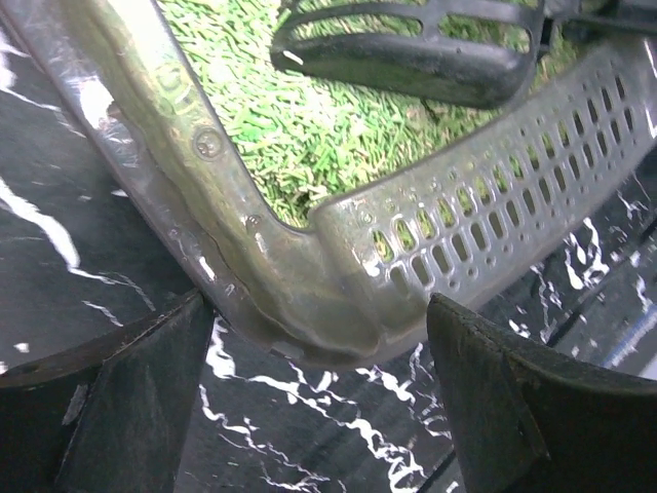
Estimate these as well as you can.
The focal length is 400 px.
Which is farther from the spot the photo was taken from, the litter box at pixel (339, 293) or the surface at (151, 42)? the litter box at pixel (339, 293)
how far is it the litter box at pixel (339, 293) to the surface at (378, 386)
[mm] about 140 mm
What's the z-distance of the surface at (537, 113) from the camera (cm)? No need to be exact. about 17 cm
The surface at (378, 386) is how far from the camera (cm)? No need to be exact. about 25 cm
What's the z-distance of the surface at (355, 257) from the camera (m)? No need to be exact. about 0.14 m
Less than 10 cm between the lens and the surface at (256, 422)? no
